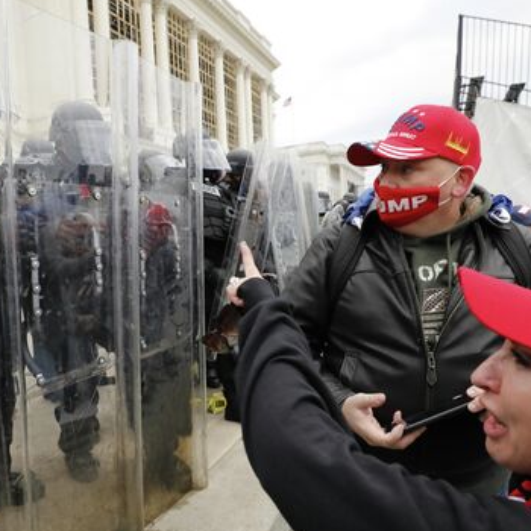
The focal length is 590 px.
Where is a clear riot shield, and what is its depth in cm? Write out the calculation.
Location: (170, 298)
Edges: (166, 75), (170, 502)
Size in pixels = √((170 - 166)² + (502 - 75)²) = 427 px
True size ≈ 148.3 cm
Depth = focal length × true size / size in pixels = 590 × 148.3 / 427 = 204.9 cm
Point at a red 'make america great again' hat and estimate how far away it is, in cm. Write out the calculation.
Location: (424, 138)
Edges: (349, 147), (478, 132)
Size in pixels = √((478 - 349)² + (147 - 132)²) = 130 px
True size ≈ 28.8 cm
Depth = focal length × true size / size in pixels = 590 × 28.8 / 130 = 130.7 cm
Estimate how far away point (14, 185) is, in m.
1.394
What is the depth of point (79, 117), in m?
1.594
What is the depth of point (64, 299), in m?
1.557
